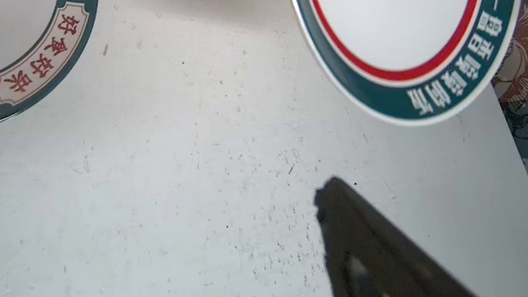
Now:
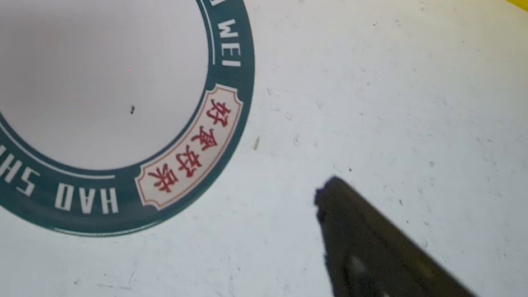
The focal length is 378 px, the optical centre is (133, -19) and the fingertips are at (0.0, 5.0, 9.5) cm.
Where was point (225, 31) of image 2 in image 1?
out of view
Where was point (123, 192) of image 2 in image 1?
out of view
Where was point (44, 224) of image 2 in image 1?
out of view
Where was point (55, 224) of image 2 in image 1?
out of view
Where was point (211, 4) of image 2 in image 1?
out of view
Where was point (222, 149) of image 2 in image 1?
[70, 52]
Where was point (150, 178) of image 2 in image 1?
[6, 83]
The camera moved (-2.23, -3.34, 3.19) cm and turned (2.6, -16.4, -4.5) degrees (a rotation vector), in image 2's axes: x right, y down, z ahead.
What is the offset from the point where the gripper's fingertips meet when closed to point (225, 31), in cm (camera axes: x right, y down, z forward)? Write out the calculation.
Match in image 1: out of view, so can't triangulate
Estimated depth ≈ 23.8 cm
Right of the camera ≈ 5.8 cm
Down from the camera ≈ 2.9 cm
Offset = (right, down, depth) - fingertips = (5.8, 2.9, 23.8) - (0.0, 5.0, 9.5) = (5.8, -2.1, 14.3) cm
Between the fingers? no
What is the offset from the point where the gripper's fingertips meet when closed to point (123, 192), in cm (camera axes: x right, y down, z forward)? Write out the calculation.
Match in image 1: out of view, so can't triangulate
Estimated depth ≈ 18.7 cm
Right of the camera ≈ -0.5 cm
Down from the camera ≈ 9.8 cm
Offset = (right, down, depth) - fingertips = (-0.5, 9.8, 18.7) - (0.0, 5.0, 9.5) = (-0.5, 4.8, 9.2) cm
Between the fingers? no
